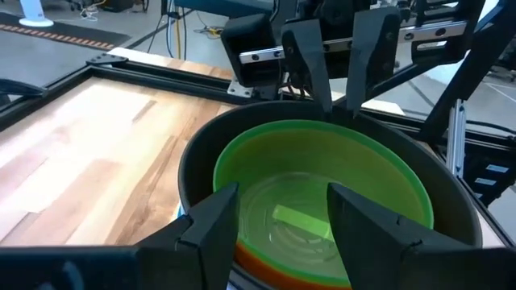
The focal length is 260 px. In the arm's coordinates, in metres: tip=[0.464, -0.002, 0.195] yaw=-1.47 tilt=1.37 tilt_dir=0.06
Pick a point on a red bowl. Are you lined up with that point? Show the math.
Red bowl: at (276, 275)
Spot straight below the gripper: below the picture
Gap right in the picture ≈ 0.002 m
Gap up in the picture ≈ -0.018 m, ignoring height (the point only appears above the landing spot because of the viewpoint)
Picture right, in the arm's axes = (cos(yaw), sin(yaw)) = (cos(-1.47), sin(-1.47)) = (0.101, -0.995)
Picture up, in the arm's axes = (-sin(yaw), cos(yaw)) = (0.995, 0.101)
Move = gap right × picture right + gap up × picture up = 0.002 × (0.101, -0.995) + (-0.018) × (0.995, 0.101) = (-0.018, -0.004) m
Target = tip + move = (0.464, -0.002) + (-0.018, -0.004) = (0.446, -0.006) m
Distance to move = √((-0.018)² + (-0.004)²) = 0.018 m
Lined up (within 0.02 m)? 0.018 < 0.02, so yes
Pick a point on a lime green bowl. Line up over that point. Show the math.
Lime green bowl: at (318, 181)
Spot straight below the gripper: below the picture
Gap right in the picture ≈ 0.040 m
Gap up in the picture ≈ 0.065 m
Picture right, in the arm's axes = (cos(yaw), sin(yaw)) = (cos(-1.47), sin(-1.47)) = (0.101, -0.995)
Picture up, in the arm's axes = (-sin(yaw), cos(yaw)) = (0.995, 0.101)
Move = gap right × picture right + gap up × picture up = 0.040 × (0.101, -0.995) + 0.065 × (0.995, 0.101) = (0.069, -0.033) m
Target = tip + move = (0.464, -0.002) + (0.069, -0.033) = (0.533, -0.035) m
Distance to move = √(0.069² + (-0.033)²) = 0.076 m
Lined up already (within 0.02 m)? 0.076 ≥ 0.02, so no
